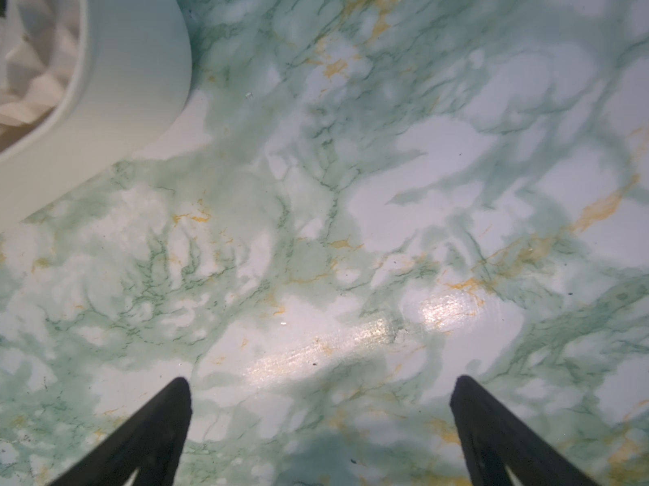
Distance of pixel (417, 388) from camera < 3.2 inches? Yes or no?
no
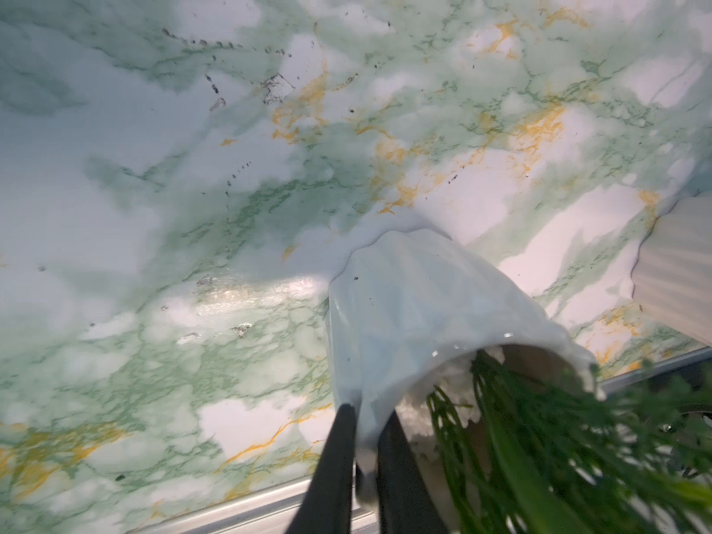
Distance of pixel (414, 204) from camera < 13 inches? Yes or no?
yes
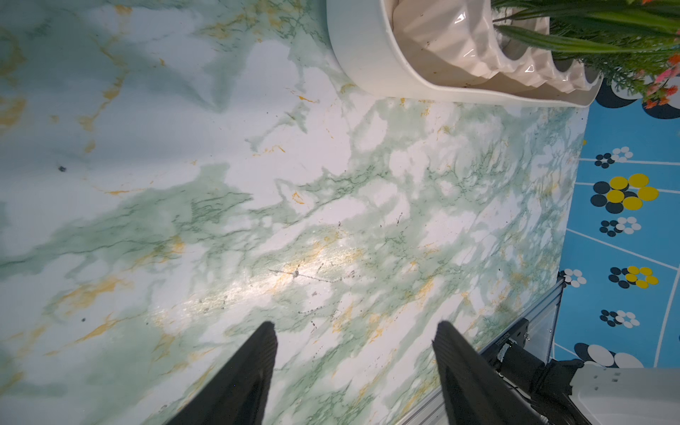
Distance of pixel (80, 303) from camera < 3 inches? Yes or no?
no
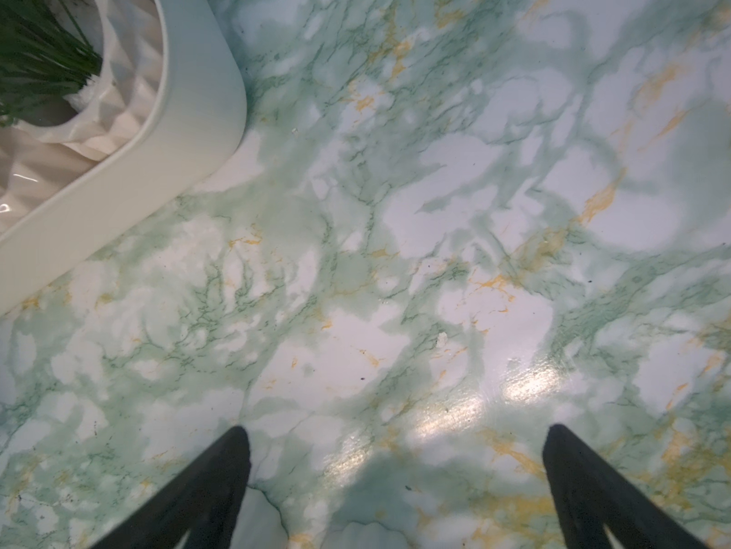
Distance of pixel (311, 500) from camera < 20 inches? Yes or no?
yes
